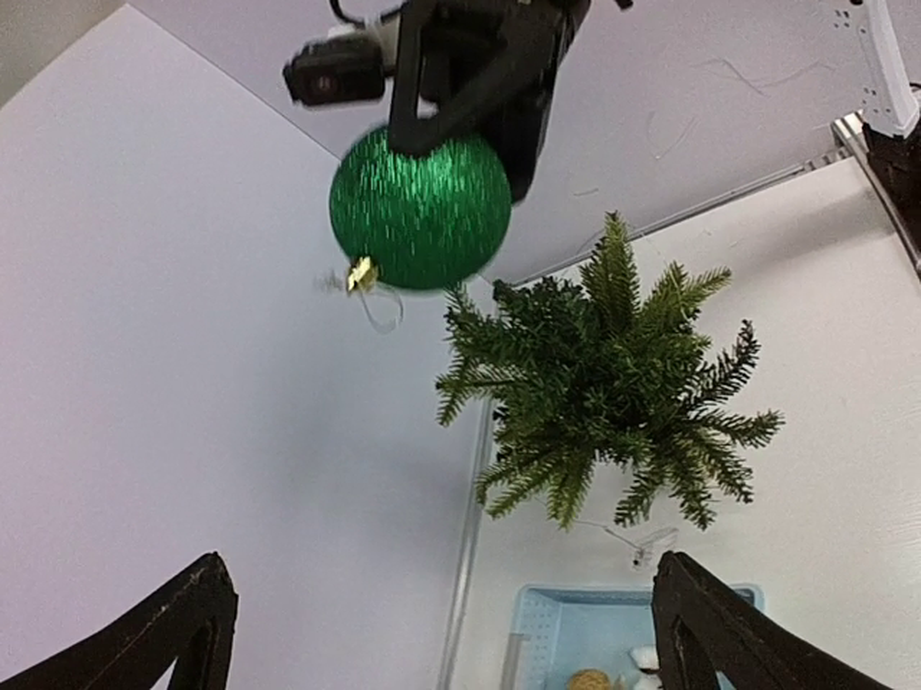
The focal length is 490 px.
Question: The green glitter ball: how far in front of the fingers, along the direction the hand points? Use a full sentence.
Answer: To be level with the green glitter ball, the gripper must still advance 4.2 in.

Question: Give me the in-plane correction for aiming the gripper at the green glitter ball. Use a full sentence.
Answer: To aim the arm at the green glitter ball, jog it 0.2 in to the left and 2.1 in up.

